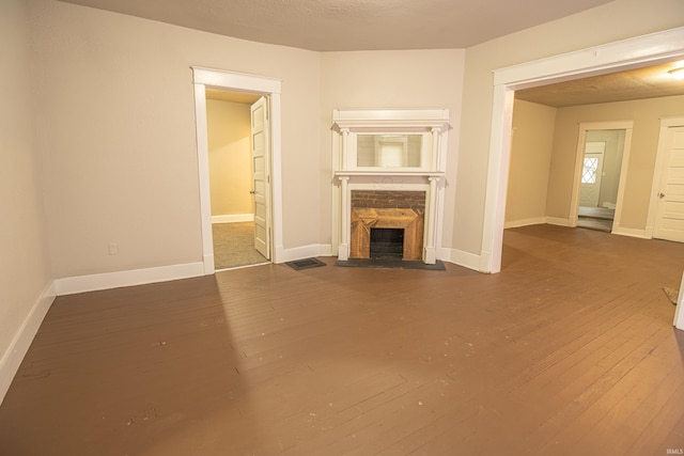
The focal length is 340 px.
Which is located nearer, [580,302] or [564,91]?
[580,302]

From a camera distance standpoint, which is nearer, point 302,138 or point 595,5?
point 595,5

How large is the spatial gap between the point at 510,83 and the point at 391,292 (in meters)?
2.68

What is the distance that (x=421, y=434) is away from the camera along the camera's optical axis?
1647mm

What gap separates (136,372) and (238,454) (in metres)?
1.03

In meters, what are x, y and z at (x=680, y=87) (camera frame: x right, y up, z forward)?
(5.56, 2.32, 5.57)

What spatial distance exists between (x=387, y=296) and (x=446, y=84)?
285cm

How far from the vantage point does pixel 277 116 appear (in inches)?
169

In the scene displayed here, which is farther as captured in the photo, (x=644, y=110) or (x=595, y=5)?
(x=644, y=110)

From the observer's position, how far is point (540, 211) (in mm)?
8047

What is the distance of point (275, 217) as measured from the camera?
4.48m

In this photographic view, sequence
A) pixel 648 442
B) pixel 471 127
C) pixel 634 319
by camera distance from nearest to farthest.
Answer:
pixel 648 442
pixel 634 319
pixel 471 127

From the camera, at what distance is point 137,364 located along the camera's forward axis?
2.20m

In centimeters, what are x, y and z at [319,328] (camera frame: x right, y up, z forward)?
(-18, -81, 273)

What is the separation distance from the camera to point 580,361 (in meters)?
2.29

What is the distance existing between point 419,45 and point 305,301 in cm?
334

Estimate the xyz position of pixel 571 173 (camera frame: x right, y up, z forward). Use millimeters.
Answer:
(5149, 1224, 7609)

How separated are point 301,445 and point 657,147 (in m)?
8.21

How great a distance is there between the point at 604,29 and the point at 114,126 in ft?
15.3

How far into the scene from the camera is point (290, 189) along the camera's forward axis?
4535 mm

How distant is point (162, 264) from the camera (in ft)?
12.4

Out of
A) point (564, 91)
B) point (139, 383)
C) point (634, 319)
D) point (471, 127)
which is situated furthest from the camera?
point (564, 91)

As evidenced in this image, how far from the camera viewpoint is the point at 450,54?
4.31m
